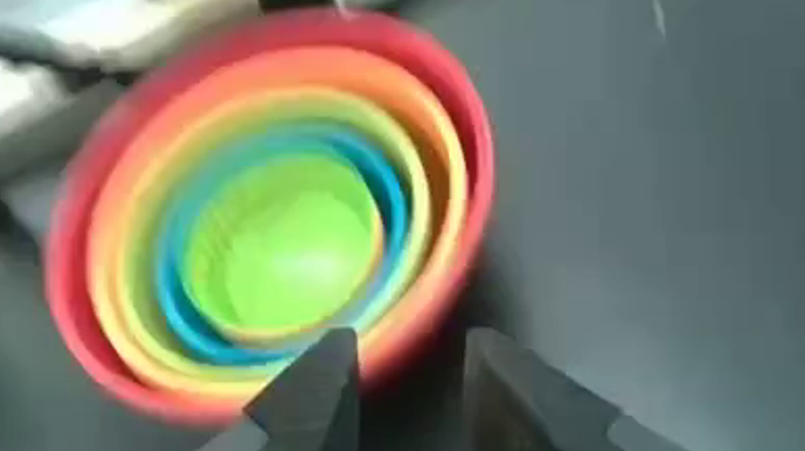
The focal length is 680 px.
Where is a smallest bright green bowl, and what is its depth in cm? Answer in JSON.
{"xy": [283, 242], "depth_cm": 43.3}
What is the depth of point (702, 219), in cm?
41.8
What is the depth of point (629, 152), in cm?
46.5
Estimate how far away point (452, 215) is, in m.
0.354
